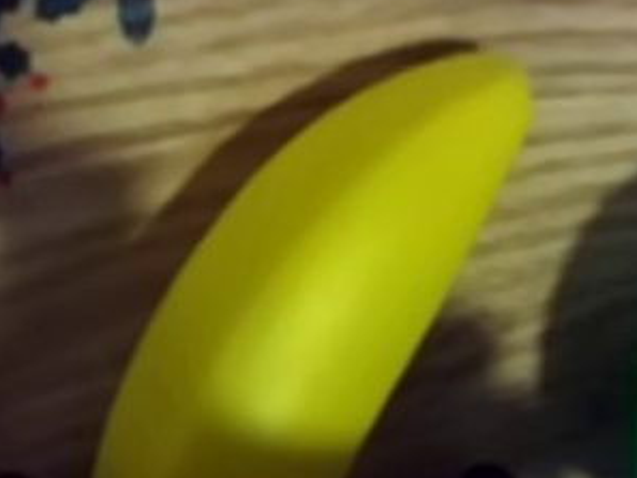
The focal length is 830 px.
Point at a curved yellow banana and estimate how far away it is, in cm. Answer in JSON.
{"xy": [307, 290], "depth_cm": 9.6}
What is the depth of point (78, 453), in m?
0.138
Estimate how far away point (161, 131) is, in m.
0.115
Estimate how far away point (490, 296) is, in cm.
13.5
